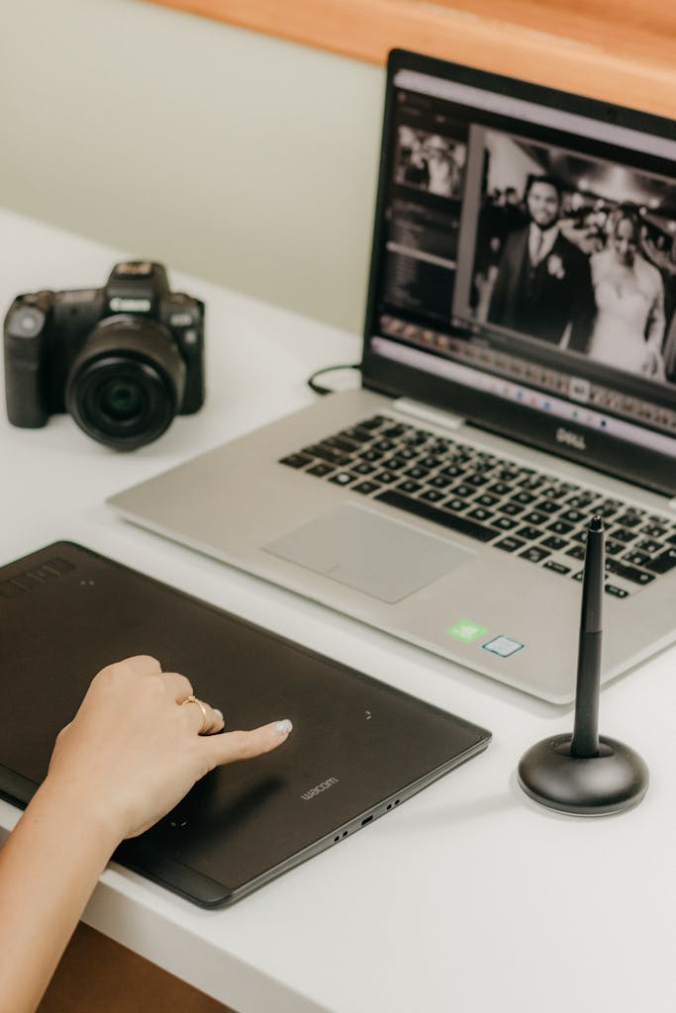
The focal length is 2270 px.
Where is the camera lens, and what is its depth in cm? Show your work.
Pixel: (126, 382)
Opposite edges: (110, 446), (143, 318)
Span in the image = √((143 − 110)² + (446 − 318)²) = 132 px
Physical span ≈ 8.9 cm
Depth = focal length × physical span ÷ span in the image = 2270 × 8.9 ÷ 132 = 153.1 cm
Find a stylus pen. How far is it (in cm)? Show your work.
Pixel: (589, 647)
Opposite edges: (583, 757), (597, 513)
Span in the image = √((597 − 583)² + (757 − 513)²) = 244 px
Physical span ≈ 12.9 cm
Depth = focal length × physical span ÷ span in the image = 2270 × 12.9 ÷ 244 = 120.0 cm
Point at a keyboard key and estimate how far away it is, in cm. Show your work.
Pixel: (436, 514)
Opposite edges: (379, 494), (494, 537)
Span in the image = √((494 − 379)² + (537 − 494)²) = 123 px
Physical span ≈ 7.8 cm
Depth = focal length × physical span ÷ span in the image = 2270 × 7.8 ÷ 123 = 144.0 cm
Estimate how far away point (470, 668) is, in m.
1.315
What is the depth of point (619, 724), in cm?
128.0
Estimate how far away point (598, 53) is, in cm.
154.1
